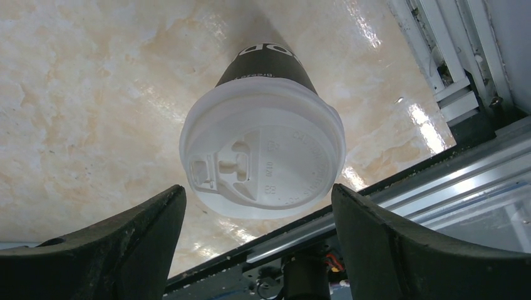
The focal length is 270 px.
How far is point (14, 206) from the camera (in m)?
0.35
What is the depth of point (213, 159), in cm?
13.6
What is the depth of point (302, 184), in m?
0.15
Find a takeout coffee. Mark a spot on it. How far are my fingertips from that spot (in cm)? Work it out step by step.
Where the fingertips would meet: pixel (258, 189), depth ≈ 14.9 cm
Takeout coffee: pixel (263, 156), depth ≈ 13.5 cm
Ahead = object depth - fingertip depth = 13.5 - 14.9 = -1.4 cm
Right of the fingertips ≈ 0.3 cm
Down from the fingertips ≈ -1.8 cm
Total distance = √(ahead² + right² + down²) = √((-1.4)² + 0.3² + (-1.8)²) = 2.3 cm
